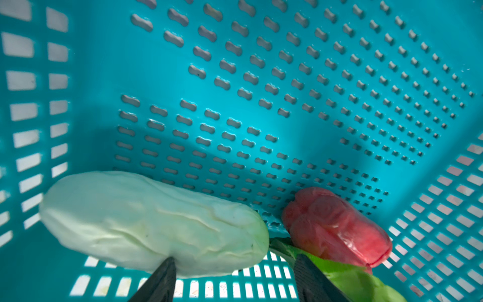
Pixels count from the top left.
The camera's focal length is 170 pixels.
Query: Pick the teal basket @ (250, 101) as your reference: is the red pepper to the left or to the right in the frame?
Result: Right.
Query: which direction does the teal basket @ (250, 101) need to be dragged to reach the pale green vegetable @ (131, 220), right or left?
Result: Left.
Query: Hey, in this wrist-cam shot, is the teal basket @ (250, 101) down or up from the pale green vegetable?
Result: Up.
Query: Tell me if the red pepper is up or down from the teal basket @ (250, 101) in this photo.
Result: Down.
